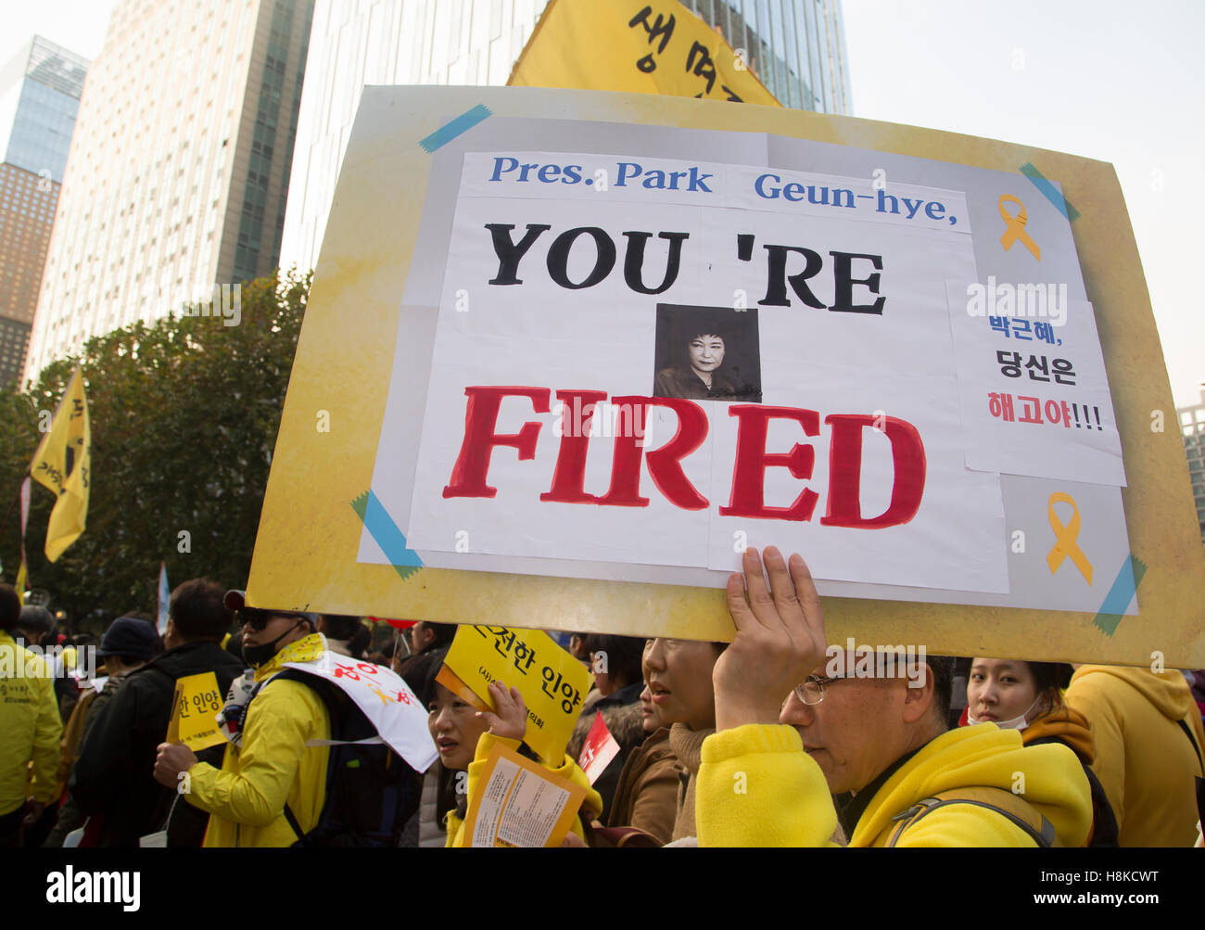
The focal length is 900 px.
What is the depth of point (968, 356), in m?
1.143
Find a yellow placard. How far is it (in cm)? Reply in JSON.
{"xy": [522, 672], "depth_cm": 166.0}
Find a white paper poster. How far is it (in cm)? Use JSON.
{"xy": [751, 374], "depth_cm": 110.6}
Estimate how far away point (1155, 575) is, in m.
1.102
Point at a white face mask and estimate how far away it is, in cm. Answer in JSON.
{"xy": [1008, 723], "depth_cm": 167.7}
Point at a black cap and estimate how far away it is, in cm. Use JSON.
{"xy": [241, 605], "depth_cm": 202.3}
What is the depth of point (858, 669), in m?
1.160
